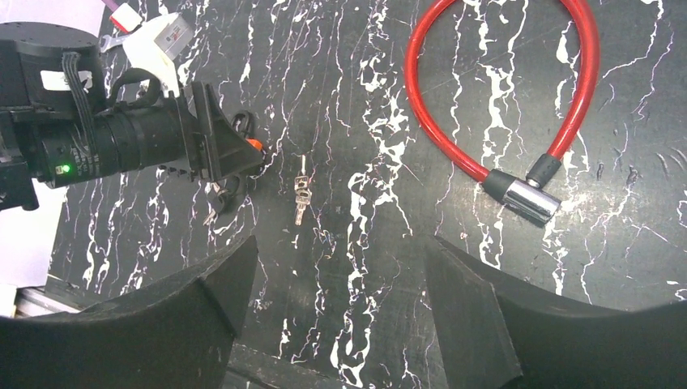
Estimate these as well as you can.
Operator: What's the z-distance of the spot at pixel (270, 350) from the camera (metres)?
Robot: 0.396
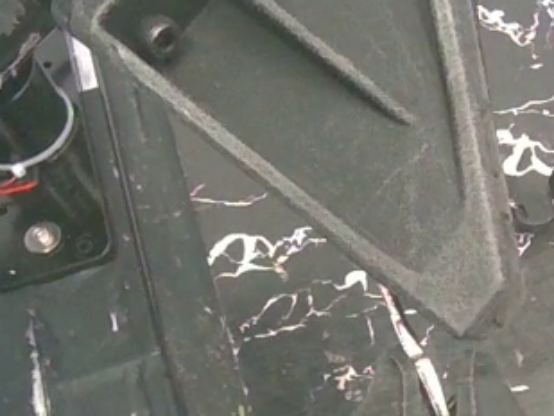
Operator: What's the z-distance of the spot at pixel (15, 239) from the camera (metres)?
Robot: 0.482
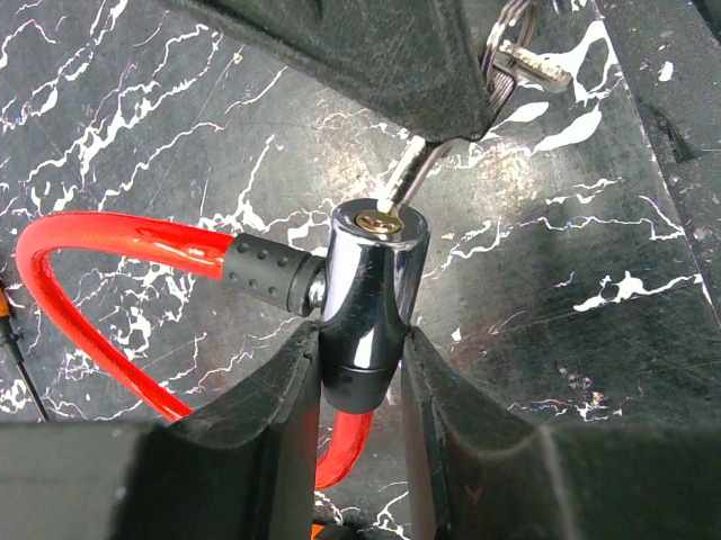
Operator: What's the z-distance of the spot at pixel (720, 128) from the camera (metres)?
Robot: 0.170
